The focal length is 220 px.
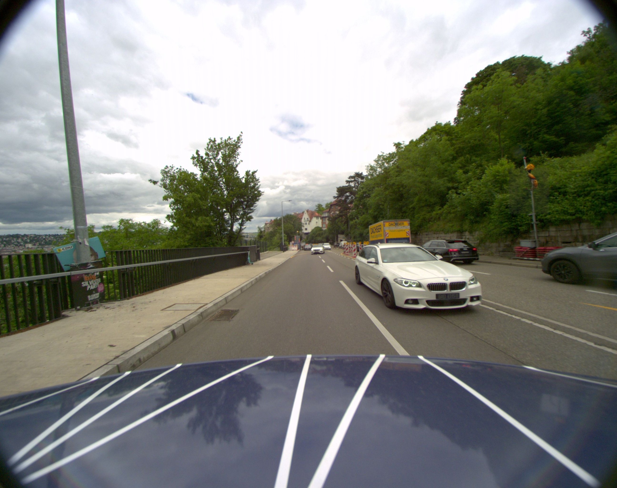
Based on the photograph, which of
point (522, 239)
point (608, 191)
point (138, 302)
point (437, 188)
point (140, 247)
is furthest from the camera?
point (140, 247)

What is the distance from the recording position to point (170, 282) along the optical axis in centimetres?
771

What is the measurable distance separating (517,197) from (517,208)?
6.19ft

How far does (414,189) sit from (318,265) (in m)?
13.8

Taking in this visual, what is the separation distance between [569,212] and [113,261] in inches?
670

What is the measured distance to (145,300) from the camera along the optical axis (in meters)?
6.31

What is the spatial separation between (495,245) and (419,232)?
9.30m

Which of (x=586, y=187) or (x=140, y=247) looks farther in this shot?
(x=140, y=247)

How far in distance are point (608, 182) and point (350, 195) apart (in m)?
53.6

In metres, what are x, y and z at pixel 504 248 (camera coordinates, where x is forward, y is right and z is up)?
(13.29, 11.97, -0.15)

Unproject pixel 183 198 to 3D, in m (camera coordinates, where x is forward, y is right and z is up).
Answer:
(11.96, -6.97, 2.66)

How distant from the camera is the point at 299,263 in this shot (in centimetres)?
1873

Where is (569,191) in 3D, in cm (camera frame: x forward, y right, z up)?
(955, 1143, 243)

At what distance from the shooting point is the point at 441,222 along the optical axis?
807 inches

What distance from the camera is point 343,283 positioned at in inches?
343

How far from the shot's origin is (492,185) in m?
14.5

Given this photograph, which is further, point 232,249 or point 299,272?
point 232,249

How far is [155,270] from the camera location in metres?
7.04

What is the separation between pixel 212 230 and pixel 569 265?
15862mm

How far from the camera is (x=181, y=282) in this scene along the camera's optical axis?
8.38m

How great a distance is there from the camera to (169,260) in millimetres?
7724

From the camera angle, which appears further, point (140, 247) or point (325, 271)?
point (140, 247)

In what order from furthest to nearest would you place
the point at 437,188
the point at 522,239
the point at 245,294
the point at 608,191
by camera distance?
1. the point at 437,188
2. the point at 522,239
3. the point at 608,191
4. the point at 245,294
